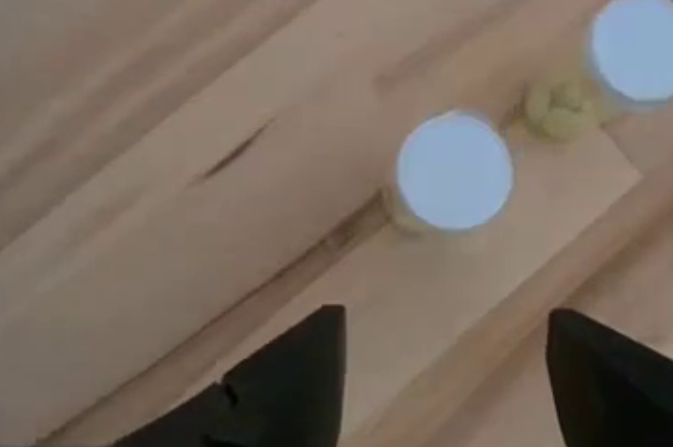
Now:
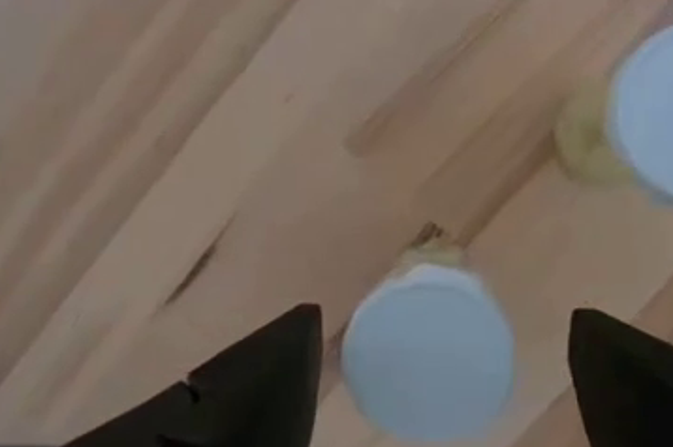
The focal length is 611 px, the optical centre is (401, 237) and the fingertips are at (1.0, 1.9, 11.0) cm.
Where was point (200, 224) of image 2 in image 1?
[244, 120]
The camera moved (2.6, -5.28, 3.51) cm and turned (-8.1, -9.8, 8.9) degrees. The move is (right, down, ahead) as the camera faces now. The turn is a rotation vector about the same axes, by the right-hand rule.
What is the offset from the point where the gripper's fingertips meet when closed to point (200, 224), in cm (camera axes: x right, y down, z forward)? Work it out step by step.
In image 1: (244, 120)
Lens distortion: small
Corrected for the turn = (244, 120) rotated by (8.1, 9.8, -8.9) degrees = (325, 51)
Parallax in y = 51 - 224 = -173 px
Pixels from centre = 51 - 237 = -186 px
Depth = (focal length * move down - pixels from centre * move ahead) / parallax = (611 * (-5.28) - (-186) * 3.51) / (-173) = (-3226.08 - (-652.86)) / (-173) = -2573.22 / (-173) = 14.9 cm
Right of the camera = (x - centre x) * depth / focal length = (200 - 401) * 14.9 / 611 = -4.9 cm
Down from the camera = (y - centre y) * depth / focal length = (224 - 237) * 14.9 / 611 = -0.3 cm
Offset = (right, down, depth) - fingertips = (-4.9, -0.3, 14.9) - (1.0, 1.9, 11.0) = (-5.9, -2.2, 3.9) cm
Would closing now pinch that exact spot? no
